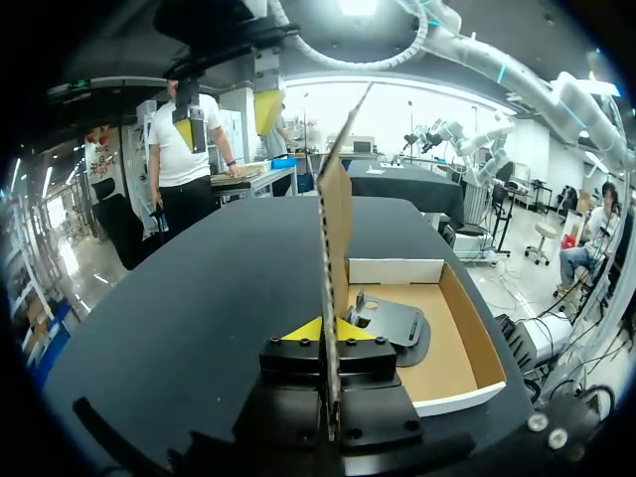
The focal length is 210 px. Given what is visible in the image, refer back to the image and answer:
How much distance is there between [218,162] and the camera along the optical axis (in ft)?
10.39

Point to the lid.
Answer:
(337,214)

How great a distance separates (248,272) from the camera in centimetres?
33.8

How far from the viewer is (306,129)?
3887mm

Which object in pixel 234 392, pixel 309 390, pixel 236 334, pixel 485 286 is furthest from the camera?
pixel 485 286

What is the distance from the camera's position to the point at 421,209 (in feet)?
3.77

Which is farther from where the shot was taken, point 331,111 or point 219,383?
point 331,111

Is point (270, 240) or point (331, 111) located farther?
point (331, 111)

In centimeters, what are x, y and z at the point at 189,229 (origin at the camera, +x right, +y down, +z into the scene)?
(-42.3, -5.1, 54.1)

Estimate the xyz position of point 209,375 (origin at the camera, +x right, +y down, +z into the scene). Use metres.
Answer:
(-0.125, 0.137, 0.164)

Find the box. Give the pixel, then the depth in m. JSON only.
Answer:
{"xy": [453, 343], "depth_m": 0.190}

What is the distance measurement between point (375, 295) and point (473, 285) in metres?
0.17

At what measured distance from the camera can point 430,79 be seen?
9.285 ft

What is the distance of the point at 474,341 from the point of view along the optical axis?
0.17 meters

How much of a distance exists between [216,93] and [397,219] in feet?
16.33

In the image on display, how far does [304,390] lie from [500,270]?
2153mm

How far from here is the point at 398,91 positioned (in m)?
3.31

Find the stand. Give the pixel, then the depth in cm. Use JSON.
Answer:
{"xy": [394, 324], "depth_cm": 17.5}

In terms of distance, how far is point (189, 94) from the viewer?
0.12 metres

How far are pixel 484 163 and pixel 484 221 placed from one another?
555 mm
